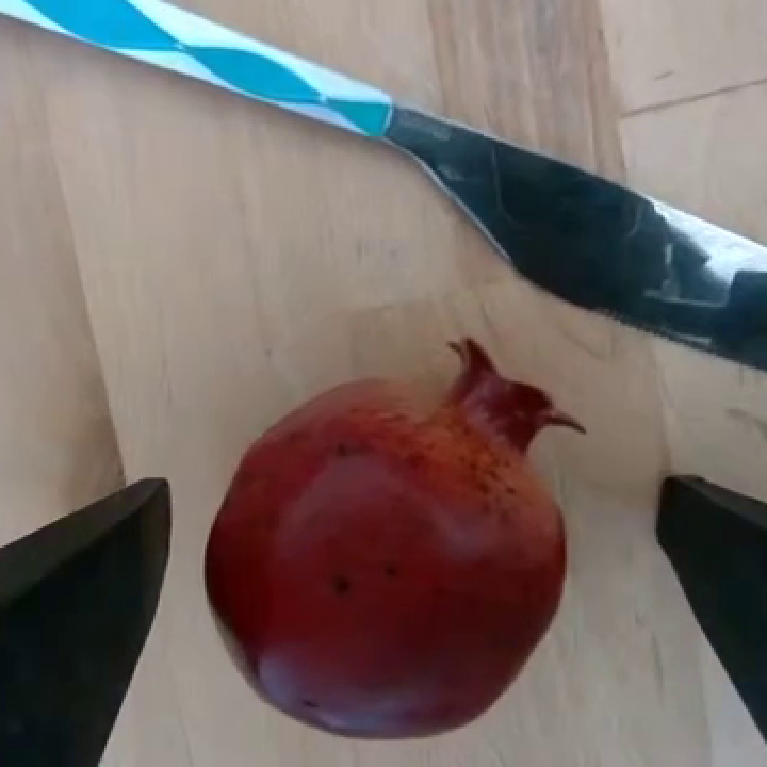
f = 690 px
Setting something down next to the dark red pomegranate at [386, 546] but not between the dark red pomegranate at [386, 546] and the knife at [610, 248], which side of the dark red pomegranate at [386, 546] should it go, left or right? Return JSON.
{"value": "left"}
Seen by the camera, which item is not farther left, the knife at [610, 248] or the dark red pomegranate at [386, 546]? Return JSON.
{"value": "the knife"}
